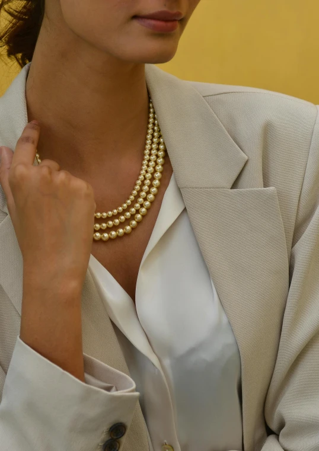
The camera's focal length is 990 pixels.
For a 3 cm opening, is the blazer lapel at (229, 234) narrow enough?
1: No
2: Yes
-> 1
